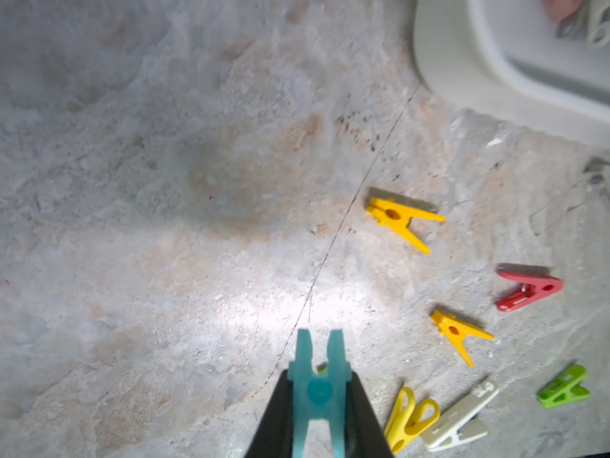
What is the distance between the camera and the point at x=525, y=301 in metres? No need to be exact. 0.20 meters
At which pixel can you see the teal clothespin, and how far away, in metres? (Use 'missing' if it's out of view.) x=318, y=390, 0.08 meters
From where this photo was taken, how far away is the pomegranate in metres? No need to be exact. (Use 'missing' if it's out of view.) missing
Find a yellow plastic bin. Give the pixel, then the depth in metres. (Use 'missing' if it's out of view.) missing
